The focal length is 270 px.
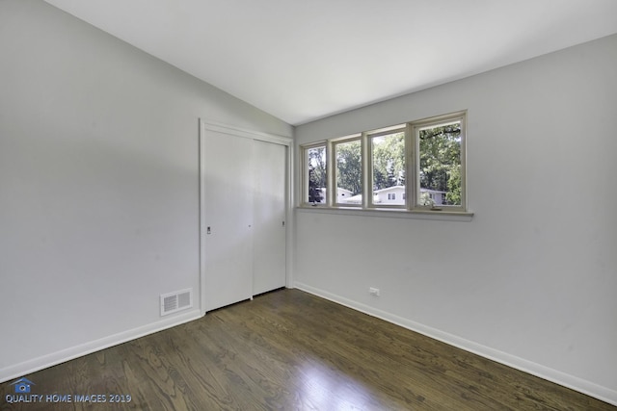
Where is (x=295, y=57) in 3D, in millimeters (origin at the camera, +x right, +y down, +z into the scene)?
(-117, -1339, 2432)

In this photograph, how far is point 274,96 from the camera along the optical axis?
10.5 ft

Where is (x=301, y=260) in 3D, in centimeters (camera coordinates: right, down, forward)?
(-11, 80, 392)

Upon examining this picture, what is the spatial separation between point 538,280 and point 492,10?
74.9 inches

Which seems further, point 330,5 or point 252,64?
point 252,64

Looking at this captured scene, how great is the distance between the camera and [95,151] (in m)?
2.35

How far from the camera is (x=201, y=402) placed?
1.75m

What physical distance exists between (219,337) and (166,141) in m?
2.02

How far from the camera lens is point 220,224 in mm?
3203

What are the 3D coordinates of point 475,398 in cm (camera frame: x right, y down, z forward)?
(110, 127, 177)

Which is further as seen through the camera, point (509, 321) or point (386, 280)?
point (386, 280)

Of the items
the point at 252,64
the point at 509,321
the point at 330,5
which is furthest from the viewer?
the point at 252,64

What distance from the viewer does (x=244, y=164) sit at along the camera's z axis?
3426mm

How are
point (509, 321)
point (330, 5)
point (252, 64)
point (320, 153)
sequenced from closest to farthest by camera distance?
point (330, 5) → point (509, 321) → point (252, 64) → point (320, 153)

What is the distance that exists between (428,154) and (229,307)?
2.83 metres

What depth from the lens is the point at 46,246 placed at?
2.13 meters

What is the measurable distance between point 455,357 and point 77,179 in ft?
11.4

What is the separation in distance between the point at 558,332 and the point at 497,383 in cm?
58

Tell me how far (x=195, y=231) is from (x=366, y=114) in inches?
92.7

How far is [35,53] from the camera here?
82.2 inches

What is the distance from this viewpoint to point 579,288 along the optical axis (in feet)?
6.15

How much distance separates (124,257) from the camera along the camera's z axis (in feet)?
8.19

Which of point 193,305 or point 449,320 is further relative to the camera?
point 193,305
